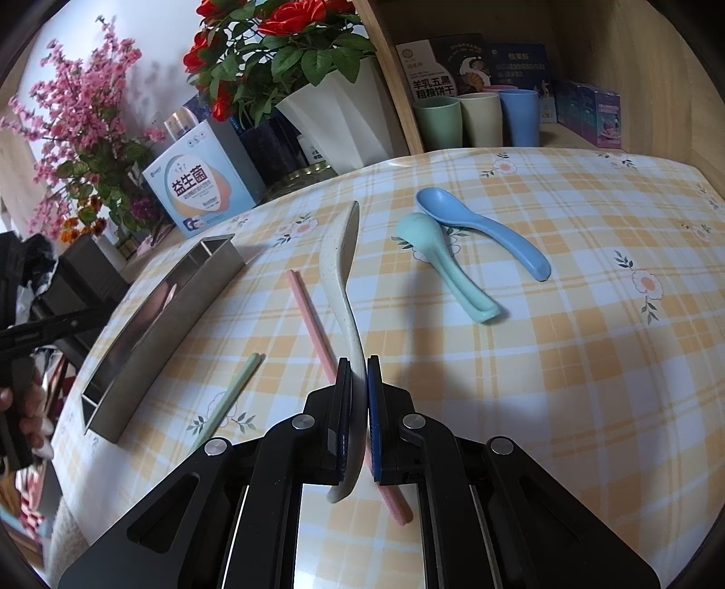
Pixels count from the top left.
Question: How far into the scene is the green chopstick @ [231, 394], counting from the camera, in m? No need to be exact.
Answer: About 0.18 m from the camera.

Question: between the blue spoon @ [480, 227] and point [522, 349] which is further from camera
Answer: I'd go with the blue spoon @ [480, 227].

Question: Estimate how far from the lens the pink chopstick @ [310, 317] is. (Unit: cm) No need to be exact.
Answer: Roughly 21 cm from the viewpoint.

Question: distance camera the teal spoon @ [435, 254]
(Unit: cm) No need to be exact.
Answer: 20 cm or so.

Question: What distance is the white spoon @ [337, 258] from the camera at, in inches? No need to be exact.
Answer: Depth: 5 in.

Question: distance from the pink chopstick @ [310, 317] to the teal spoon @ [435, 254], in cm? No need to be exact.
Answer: Somewhere around 11 cm.

